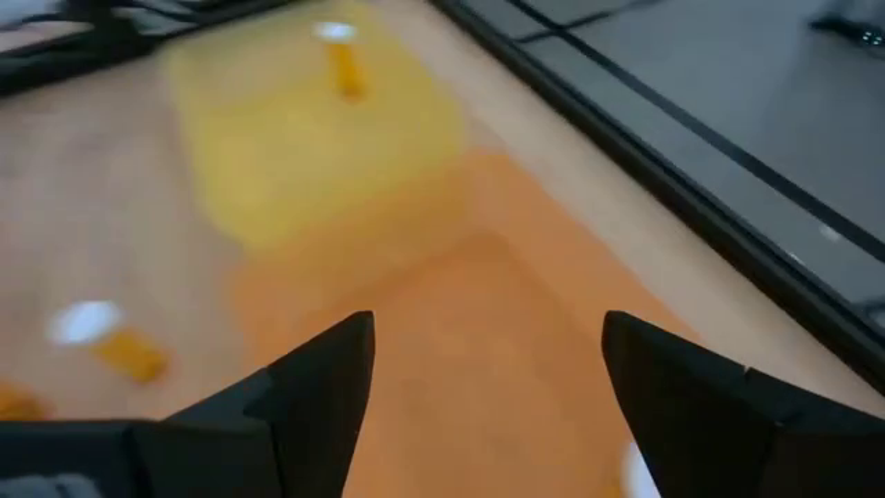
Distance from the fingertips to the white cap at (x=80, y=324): 24.4 centimetres.
